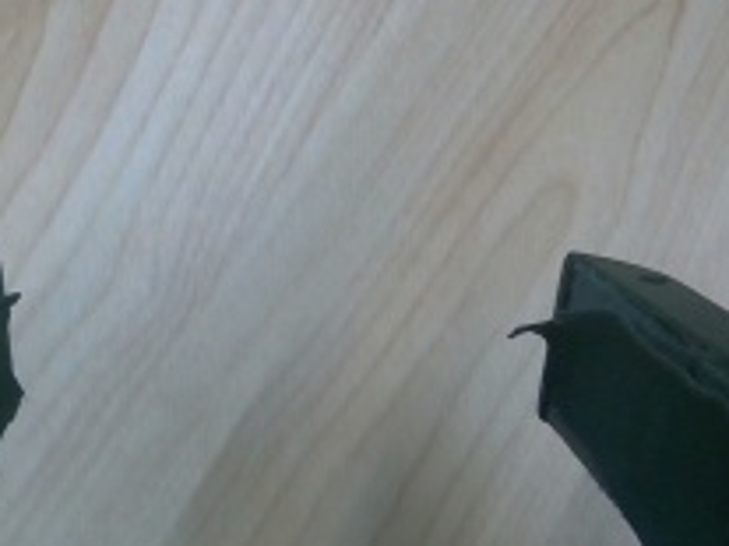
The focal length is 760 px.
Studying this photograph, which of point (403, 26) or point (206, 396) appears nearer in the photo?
point (206, 396)

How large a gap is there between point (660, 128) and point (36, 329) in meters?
0.128

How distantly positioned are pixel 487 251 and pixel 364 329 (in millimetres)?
28

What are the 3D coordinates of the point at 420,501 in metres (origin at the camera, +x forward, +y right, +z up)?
(0.135, 0.009, -0.040)

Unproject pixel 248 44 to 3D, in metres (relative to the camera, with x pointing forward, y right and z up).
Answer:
(0.167, -0.026, 0.050)

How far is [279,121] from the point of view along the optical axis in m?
0.160

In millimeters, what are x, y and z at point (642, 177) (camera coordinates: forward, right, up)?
(157, 51, 18)

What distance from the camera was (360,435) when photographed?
0.456ft

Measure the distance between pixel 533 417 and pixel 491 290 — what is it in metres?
0.024

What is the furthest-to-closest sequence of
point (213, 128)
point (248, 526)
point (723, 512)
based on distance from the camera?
1. point (213, 128)
2. point (248, 526)
3. point (723, 512)

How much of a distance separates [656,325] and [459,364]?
59 mm

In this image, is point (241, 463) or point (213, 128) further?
point (213, 128)

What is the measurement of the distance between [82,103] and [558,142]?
99 millimetres

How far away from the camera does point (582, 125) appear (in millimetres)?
161

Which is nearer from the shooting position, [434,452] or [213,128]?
[434,452]

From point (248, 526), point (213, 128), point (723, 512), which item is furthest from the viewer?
point (213, 128)

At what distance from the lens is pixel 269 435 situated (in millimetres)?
138

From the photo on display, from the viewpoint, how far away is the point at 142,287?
14.7 cm

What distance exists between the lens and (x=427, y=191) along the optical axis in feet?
0.509

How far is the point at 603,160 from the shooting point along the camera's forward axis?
0.519ft

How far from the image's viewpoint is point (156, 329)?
0.144 m

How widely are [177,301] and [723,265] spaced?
0.100 metres

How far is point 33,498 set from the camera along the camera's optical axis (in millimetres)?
132
